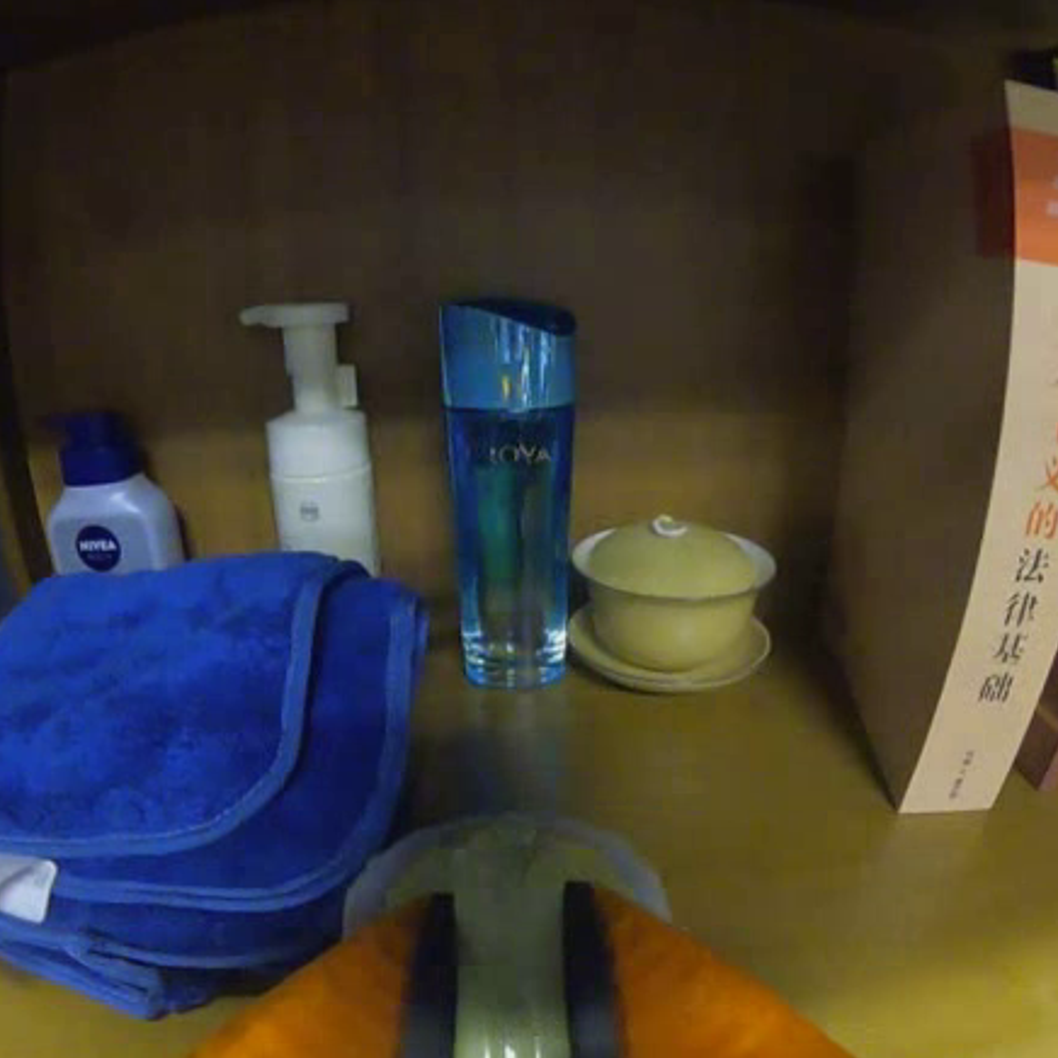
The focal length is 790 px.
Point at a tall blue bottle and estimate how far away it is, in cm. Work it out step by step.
Location: (510, 498)
Endpoints: (450, 495), (569, 495)
Span in pixels = 569 - 450 = 119 px
True span ≈ 4.9 cm
Distance from the camera = focal length × true span / span in pixels = 790 × 4.9 / 119 = 32.5 cm
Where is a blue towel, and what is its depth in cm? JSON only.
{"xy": [151, 765], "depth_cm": 19.9}
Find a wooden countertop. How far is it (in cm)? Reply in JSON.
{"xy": [988, 920], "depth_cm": 19.8}
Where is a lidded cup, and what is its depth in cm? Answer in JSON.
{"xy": [670, 588], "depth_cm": 31.4}
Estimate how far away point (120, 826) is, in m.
0.18
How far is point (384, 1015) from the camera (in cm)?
9.7
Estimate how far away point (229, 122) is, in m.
0.31
